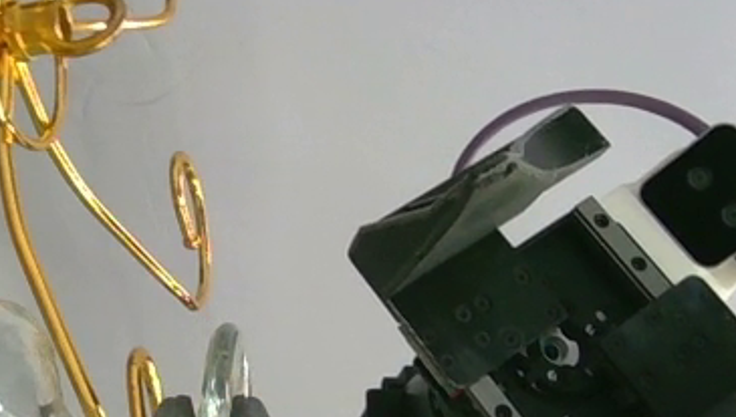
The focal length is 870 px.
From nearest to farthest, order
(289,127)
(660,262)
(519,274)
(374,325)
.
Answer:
(519,274) < (660,262) < (289,127) < (374,325)

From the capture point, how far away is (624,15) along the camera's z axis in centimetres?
69.5

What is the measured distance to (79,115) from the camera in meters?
0.699

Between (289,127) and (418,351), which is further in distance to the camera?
(289,127)

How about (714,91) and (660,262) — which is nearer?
(660,262)

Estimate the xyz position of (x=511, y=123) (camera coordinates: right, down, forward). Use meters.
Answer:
(0.109, -0.065, 0.721)

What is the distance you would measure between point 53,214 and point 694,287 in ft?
1.856

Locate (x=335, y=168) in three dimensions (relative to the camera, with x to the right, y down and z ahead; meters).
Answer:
(-0.029, -0.032, 0.728)

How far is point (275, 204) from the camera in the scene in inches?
28.98

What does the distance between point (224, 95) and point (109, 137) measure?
0.103m

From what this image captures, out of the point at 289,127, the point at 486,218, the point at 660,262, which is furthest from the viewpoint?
the point at 289,127

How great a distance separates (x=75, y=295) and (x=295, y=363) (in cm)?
21.1

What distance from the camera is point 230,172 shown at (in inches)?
28.50

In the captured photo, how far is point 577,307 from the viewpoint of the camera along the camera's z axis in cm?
31.6

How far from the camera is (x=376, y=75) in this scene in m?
0.701

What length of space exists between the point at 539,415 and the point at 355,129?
0.442m

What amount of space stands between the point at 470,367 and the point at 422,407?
4.22 inches

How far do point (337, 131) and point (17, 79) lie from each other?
1.680 ft

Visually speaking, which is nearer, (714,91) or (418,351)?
(418,351)

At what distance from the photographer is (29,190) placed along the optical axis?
2.366 feet

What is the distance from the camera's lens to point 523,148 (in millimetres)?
292

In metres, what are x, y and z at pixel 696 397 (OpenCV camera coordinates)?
(0.107, 0.063, 0.300)

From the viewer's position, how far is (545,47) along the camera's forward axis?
0.701 m
